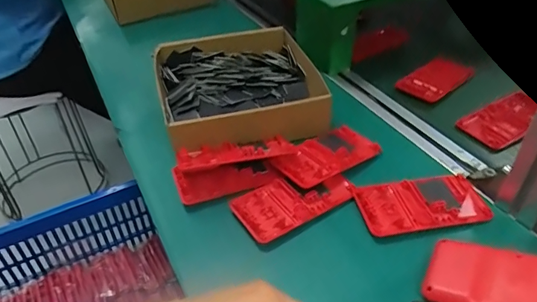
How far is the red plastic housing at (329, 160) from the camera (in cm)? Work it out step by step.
Endpoints: (269, 161), (380, 148)
Actual span ≈ 12.0 cm
Span in the image = sqrt((380 - 269)^2 + (161 - 148)^2) = 112 px
Focal length ≈ 420 px
Distance from the camera = focal length * actual span / span in the image = 420 * 12.0 / 112 = 45.0 cm
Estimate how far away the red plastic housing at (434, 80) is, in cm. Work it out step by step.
Endpoints: (394, 87), (474, 70)
Actual span ≈ 11.6 cm
Span in the image = sqrt((474 - 394)^2 + (87 - 70)^2) = 82 px
Distance from the camera = focal length * actual span / span in the image = 420 * 11.6 / 82 = 59.4 cm
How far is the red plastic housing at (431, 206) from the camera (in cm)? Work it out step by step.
Endpoints: (360, 214), (482, 197)
Actual span ≈ 11.8 cm
Span in the image = sqrt((482 - 360)^2 + (214 - 197)^2) = 123 px
Distance from the camera = focal length * actual span / span in the image = 420 * 11.8 / 123 = 40.3 cm
